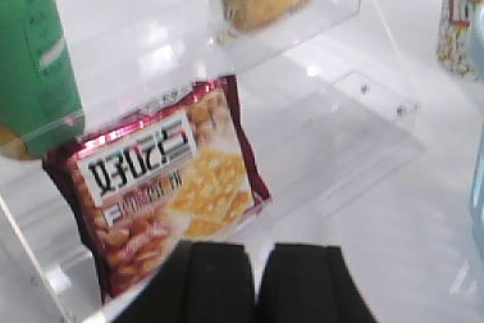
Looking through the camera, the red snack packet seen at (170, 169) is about 42.4 centimeters away.
